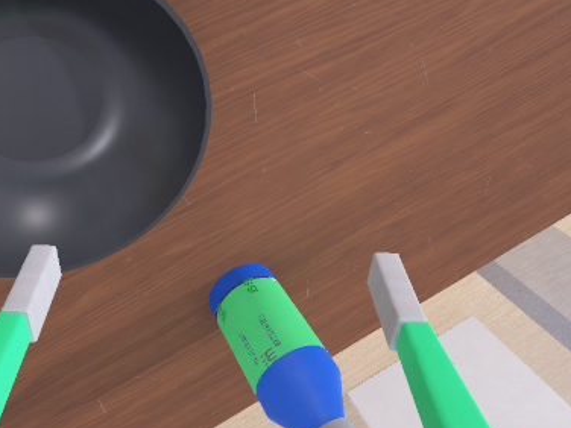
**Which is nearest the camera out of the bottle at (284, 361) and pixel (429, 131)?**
the bottle at (284, 361)

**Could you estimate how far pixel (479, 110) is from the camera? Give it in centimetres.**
approx. 43.8 cm

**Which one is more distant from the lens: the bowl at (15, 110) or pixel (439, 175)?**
pixel (439, 175)

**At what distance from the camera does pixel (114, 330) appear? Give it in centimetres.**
approx. 37.7 cm

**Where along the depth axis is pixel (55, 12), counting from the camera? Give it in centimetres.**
approx. 22.1 cm

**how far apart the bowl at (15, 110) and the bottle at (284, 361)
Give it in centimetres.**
approx. 22.6 cm

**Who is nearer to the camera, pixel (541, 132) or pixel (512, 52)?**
pixel (512, 52)

